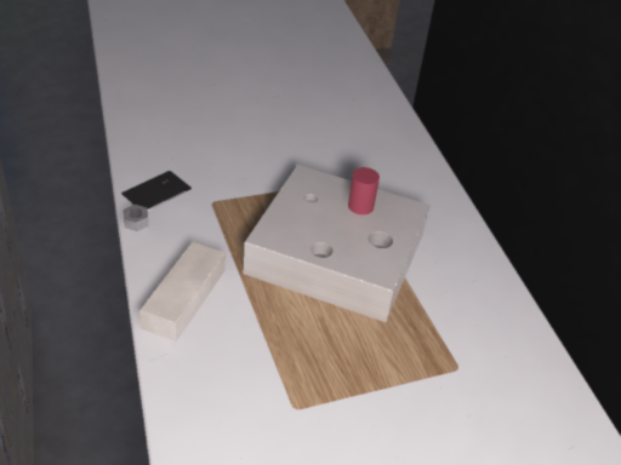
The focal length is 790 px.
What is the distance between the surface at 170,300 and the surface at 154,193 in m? 0.24 meters
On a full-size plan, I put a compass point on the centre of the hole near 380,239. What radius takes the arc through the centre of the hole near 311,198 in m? 0.12 meters
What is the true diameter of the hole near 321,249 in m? 0.03 meters
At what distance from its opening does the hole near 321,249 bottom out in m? 0.02 meters
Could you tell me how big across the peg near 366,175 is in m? 0.03 meters
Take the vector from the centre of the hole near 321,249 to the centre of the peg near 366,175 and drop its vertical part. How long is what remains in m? 0.10 meters
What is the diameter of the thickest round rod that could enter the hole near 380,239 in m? 0.03 meters
